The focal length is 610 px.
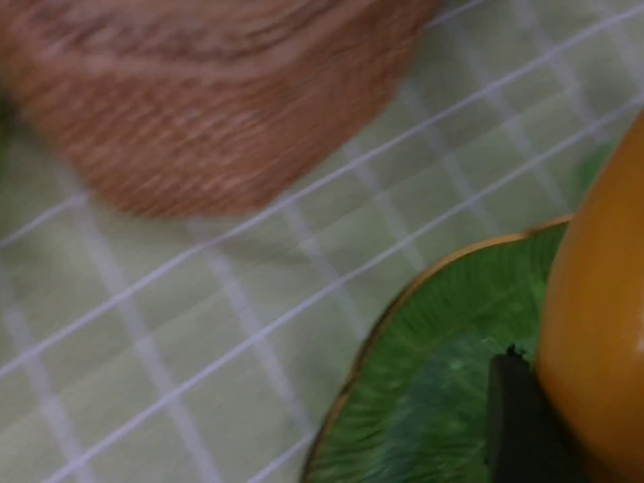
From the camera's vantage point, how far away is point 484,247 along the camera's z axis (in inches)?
9.68

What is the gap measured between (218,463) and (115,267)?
9.4 cm

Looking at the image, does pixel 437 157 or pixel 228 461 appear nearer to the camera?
pixel 228 461

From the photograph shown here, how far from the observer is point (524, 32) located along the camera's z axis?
317 mm

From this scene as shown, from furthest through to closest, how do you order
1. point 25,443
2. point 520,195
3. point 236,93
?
1. point 520,195
2. point 25,443
3. point 236,93

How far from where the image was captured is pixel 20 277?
0.27 m

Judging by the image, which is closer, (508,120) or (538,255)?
(538,255)

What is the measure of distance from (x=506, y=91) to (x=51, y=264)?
229mm

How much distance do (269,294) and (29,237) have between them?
0.10m

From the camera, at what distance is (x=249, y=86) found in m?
0.19

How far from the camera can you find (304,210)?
28.3 cm

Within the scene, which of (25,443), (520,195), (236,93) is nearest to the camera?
(236,93)

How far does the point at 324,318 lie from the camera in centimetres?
27.2

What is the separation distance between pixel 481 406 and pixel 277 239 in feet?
0.39

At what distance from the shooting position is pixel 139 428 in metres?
0.26

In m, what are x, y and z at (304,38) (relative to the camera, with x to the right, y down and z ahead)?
(-0.005, -0.060, 0.181)

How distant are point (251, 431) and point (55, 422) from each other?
0.08 metres

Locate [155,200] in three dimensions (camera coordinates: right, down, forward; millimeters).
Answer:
(-69, -17, 259)

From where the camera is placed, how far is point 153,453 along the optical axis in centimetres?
25.4

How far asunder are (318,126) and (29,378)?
15.6cm

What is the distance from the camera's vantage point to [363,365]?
246mm

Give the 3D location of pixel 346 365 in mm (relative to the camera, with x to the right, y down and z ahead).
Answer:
(11, 55, 267)
